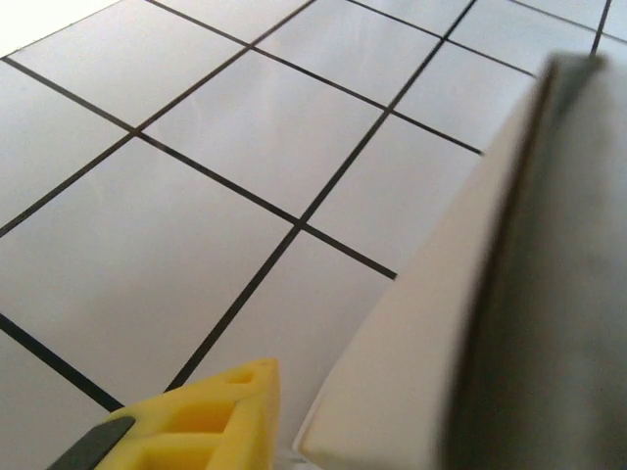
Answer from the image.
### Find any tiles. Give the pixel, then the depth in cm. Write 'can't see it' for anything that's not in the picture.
(245, 127), 21 centimeters

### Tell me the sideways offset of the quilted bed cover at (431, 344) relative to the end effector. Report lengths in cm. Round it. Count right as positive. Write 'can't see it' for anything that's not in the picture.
can't see it

